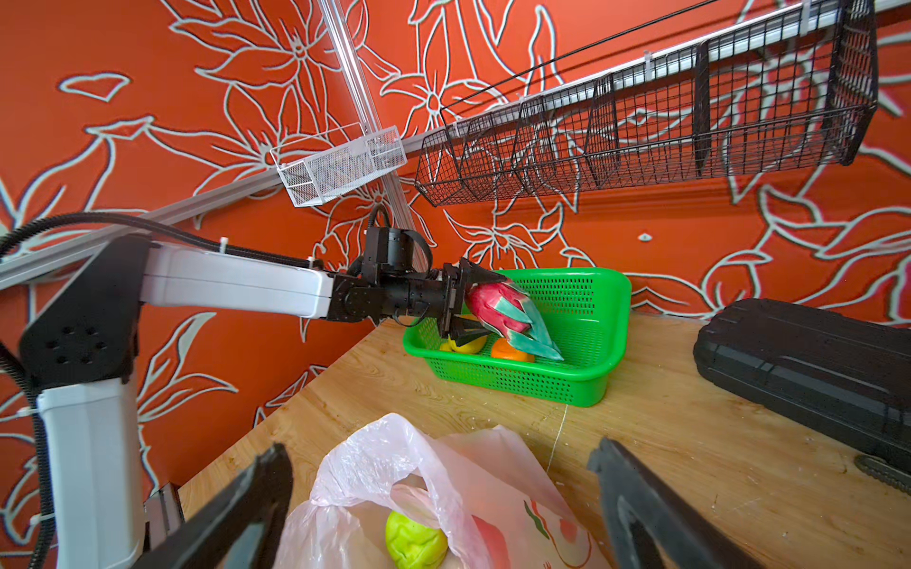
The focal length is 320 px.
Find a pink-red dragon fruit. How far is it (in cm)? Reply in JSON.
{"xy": [501, 305], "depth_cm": 50.5}
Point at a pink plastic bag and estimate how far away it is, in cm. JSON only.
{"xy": [491, 534], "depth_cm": 23.7}
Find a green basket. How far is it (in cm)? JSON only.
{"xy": [580, 299], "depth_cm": 62.2}
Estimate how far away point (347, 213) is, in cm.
84.9
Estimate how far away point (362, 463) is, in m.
0.313
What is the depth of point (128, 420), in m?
0.282
